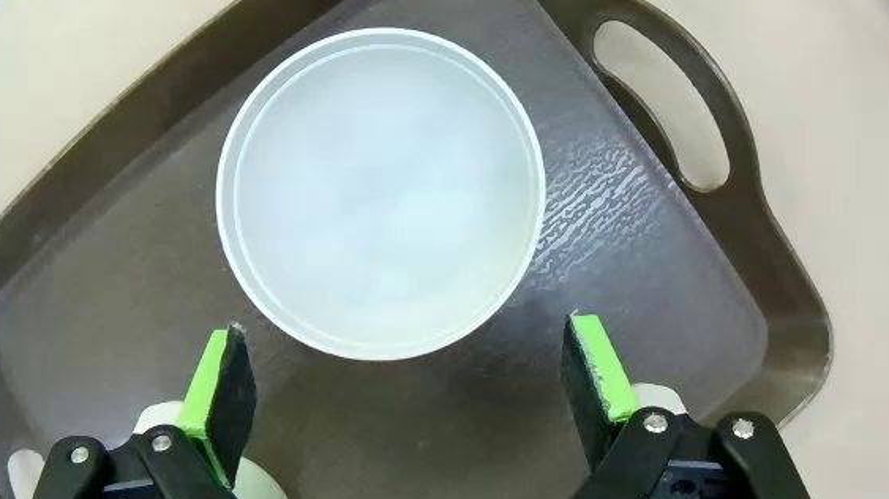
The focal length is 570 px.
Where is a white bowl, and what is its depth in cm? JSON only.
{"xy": [382, 179], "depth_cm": 23.7}
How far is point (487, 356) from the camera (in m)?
0.232
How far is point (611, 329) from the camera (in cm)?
23.0
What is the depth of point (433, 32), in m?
0.252
